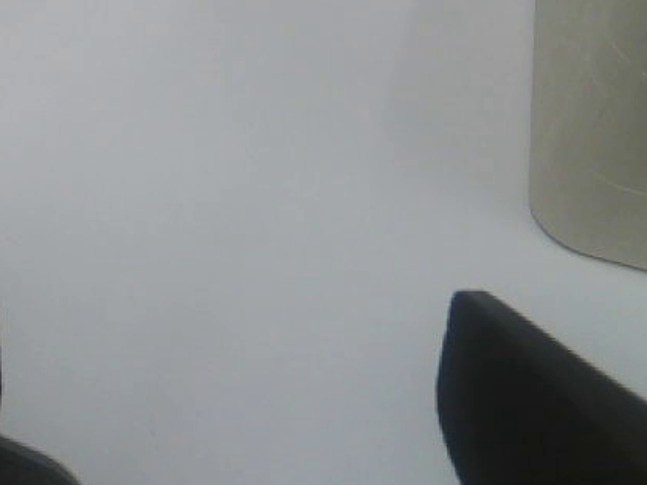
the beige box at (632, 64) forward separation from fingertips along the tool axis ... 9 inches.
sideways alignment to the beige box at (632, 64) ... 7 inches to the right.
